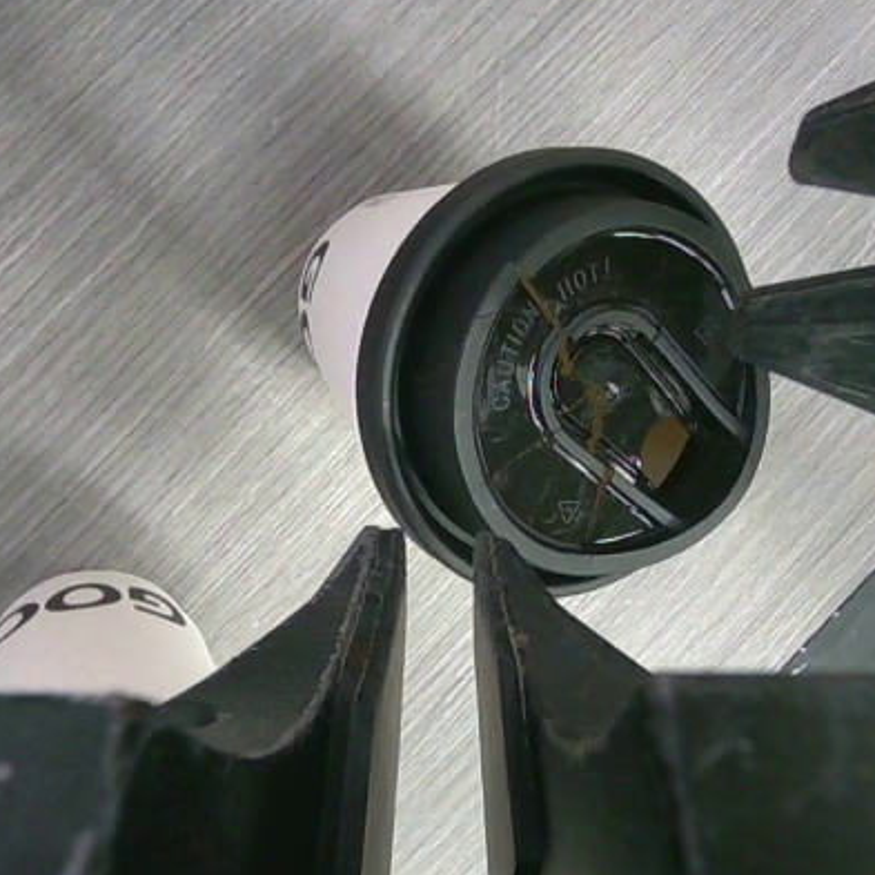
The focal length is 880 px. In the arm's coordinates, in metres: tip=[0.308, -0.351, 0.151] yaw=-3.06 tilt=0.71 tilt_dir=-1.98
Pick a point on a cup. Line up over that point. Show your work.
Cup: pixel (515, 328)
Spot straight below the gripper: (412, 523)
Gap right in the image ≈ 0.016 m
Gap up in the image ≈ 0.036 m
Image right, in the arm's axes = (cos(yaw), sin(yaw)) = (cos(-3.06), sin(-3.06)) = (-0.997, -0.082)
Image up, in the arm's axes = (-sin(yaw), cos(yaw)) = (0.082, -0.997)
Move = gap right * image right + gap up * image up = 0.016 * (-0.997, -0.082) + 0.036 * (0.082, -0.997) = (-0.013, -0.037) m
New position = tip + move = (0.308, -0.351) + (-0.013, -0.037) = (0.295, -0.388) m
Length of the move = sqrt((-0.013)^2 + (-0.037)^2) = 0.039 m
Already lined up (within 0.02 m)? 0.039 >= 0.02, so no
